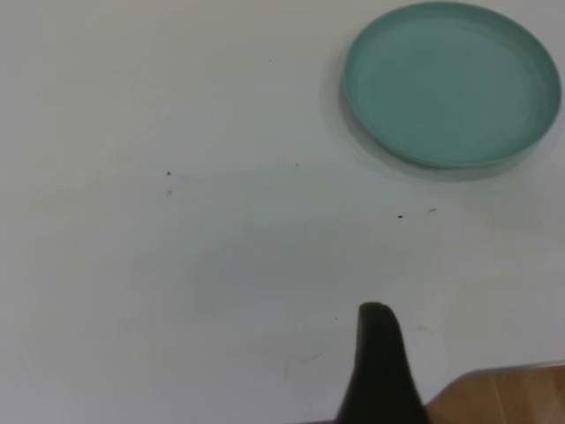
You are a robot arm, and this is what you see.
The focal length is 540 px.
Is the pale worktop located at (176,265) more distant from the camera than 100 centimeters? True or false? False.
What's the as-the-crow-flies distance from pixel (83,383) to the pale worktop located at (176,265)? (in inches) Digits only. 4.5
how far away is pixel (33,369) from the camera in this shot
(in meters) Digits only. 0.425
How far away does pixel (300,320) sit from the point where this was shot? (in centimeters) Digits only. 43.5
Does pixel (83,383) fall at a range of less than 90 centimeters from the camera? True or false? True.
